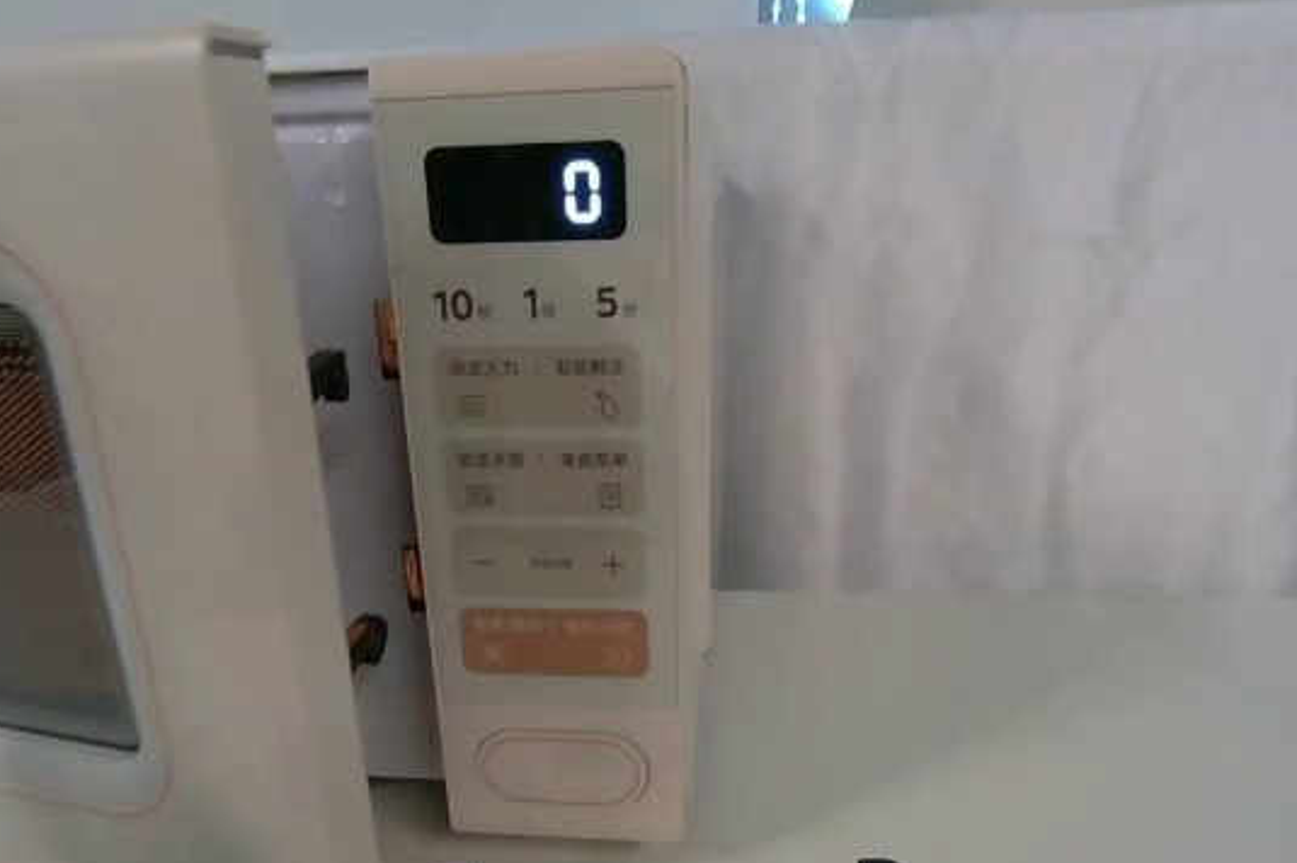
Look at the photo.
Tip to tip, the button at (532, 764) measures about 5.6 centimetres.
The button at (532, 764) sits 31.5 centimetres from the camera.
